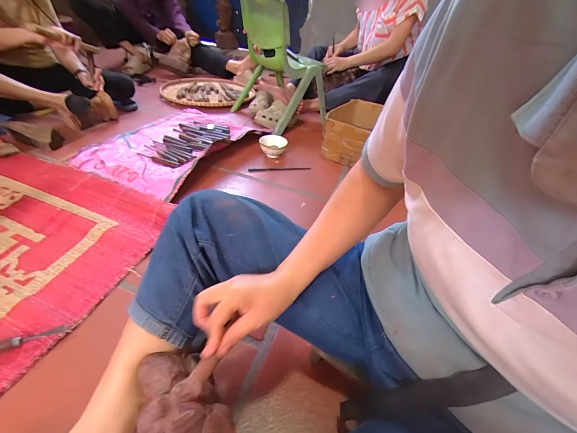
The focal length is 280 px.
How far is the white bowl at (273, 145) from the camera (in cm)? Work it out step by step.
Endpoints: (259, 142), (287, 142)
Real span ≈ 11.4 cm
Apparent span = 287 - 259 = 28 px
Depth = focal length * real span / apparent span = 280 * 11.4 / 28 = 114.0 cm
